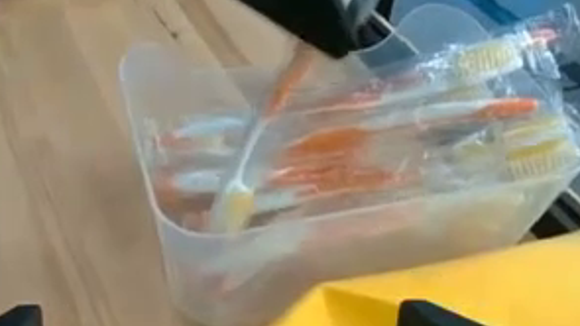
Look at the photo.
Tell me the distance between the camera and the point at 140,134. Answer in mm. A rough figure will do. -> About 324 mm.
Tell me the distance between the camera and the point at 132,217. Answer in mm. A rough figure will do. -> About 351 mm.
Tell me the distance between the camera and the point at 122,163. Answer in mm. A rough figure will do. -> About 381 mm.
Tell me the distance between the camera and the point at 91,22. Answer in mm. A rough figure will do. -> About 486 mm.
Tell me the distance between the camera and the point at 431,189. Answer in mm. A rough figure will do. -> About 301 mm.
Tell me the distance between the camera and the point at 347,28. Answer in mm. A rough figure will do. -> About 252 mm.
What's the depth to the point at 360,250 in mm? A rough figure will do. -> It's 300 mm away.
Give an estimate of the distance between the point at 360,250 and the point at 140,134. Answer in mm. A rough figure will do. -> Roughly 124 mm.
